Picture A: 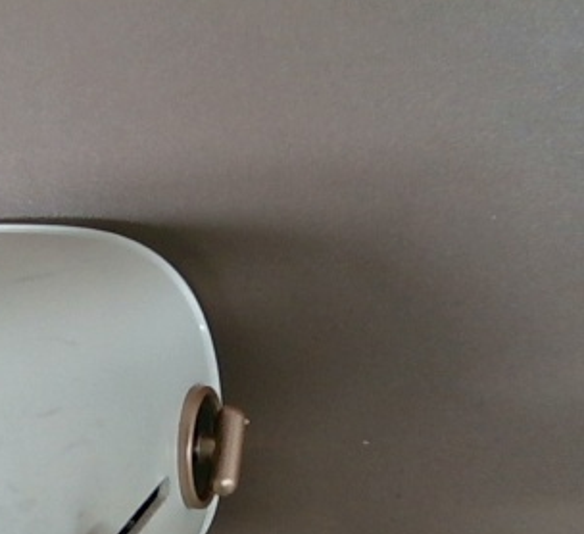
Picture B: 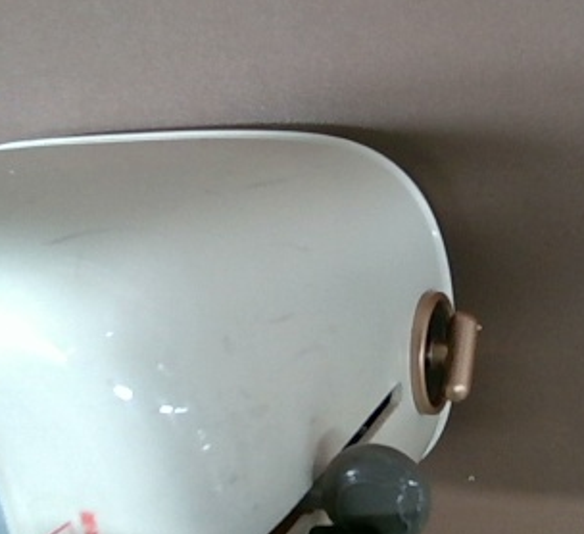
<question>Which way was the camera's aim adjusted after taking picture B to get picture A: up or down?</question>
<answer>up</answer>
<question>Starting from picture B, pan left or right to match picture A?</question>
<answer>right</answer>
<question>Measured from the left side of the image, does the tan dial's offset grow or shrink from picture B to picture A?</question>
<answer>shrink</answer>
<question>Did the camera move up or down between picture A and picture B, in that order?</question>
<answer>down</answer>
